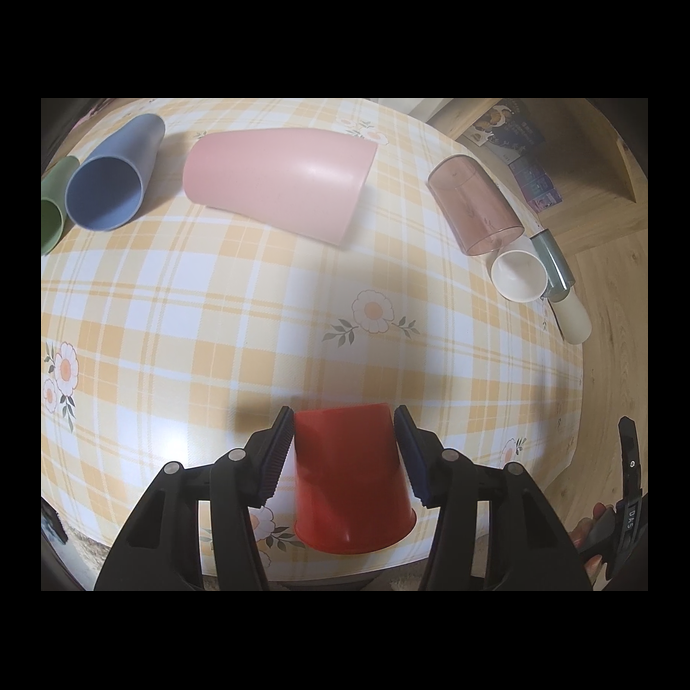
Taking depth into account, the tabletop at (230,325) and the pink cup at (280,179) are 8.4 cm apart.
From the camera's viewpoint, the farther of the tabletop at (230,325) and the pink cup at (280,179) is the tabletop.
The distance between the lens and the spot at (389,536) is 7.3 cm.
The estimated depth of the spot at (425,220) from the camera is 18.4 cm.
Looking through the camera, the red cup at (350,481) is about 8.2 cm away.
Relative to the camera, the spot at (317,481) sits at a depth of 8.5 cm.
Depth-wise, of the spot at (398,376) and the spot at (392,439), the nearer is the spot at (392,439).
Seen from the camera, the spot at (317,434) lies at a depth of 9.3 cm.
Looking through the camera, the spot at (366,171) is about 8.3 cm away.
